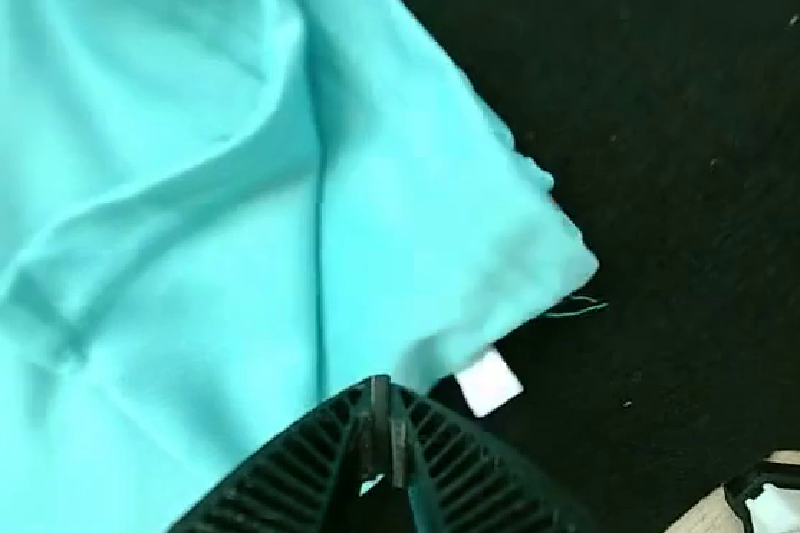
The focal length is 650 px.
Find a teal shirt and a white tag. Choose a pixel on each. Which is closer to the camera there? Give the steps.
Teal shirt: at (214, 217), depth ≈ 15.7 cm
White tag: at (493, 382), depth ≈ 17.8 cm
Depths: 15.7 < 17.8
Closer: teal shirt
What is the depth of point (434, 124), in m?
0.15
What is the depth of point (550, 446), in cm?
18.9
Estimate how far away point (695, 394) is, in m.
0.18
